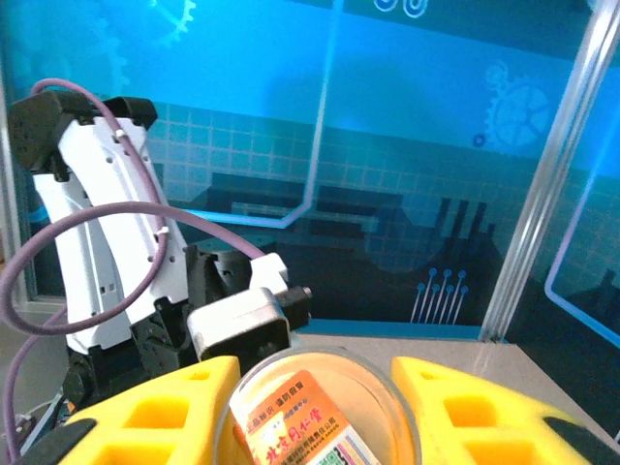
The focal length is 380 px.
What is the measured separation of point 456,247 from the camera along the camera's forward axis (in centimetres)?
84.1

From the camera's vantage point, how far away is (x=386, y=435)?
0.07 metres

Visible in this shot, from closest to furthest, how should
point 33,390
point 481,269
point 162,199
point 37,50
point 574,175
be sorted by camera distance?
point 162,199
point 33,390
point 37,50
point 574,175
point 481,269

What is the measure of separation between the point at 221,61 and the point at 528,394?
815 millimetres

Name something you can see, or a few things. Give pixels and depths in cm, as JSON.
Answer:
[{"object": "orange-labelled bottle", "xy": [300, 426], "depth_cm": 7.0}]

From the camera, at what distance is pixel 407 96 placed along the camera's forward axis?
70.8 cm

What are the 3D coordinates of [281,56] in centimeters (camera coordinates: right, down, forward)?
(-5.2, -31.1, 65.3)

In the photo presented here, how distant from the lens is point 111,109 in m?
0.37

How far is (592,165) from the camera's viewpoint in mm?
724

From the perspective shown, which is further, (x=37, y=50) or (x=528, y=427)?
(x=37, y=50)

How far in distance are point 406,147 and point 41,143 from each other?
0.60 metres

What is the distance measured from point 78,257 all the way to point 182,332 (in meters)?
0.16

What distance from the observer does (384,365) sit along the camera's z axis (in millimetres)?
715

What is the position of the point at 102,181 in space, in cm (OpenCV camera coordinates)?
(-18.3, -4.8, 32.9)

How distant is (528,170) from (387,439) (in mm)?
875

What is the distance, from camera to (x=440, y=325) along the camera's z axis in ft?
2.98

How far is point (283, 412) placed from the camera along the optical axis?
7.2 centimetres
